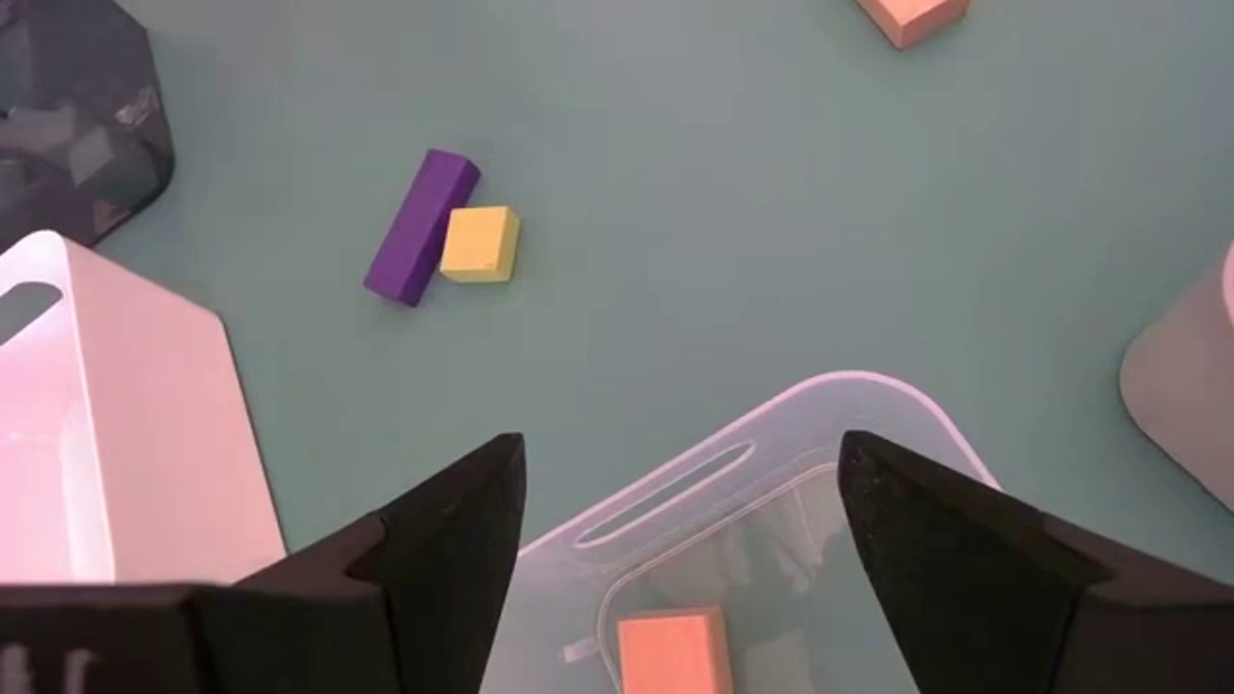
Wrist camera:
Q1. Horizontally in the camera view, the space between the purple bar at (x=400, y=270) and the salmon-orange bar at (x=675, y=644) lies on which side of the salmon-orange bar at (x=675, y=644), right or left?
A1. left

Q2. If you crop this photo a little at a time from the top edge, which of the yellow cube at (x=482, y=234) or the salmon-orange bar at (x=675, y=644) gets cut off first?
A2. the yellow cube

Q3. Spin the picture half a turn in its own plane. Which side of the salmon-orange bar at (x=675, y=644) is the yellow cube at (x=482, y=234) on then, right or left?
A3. right

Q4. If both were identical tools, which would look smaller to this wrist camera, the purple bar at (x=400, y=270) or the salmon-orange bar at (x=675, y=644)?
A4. the purple bar

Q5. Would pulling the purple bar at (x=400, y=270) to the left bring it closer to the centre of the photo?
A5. no

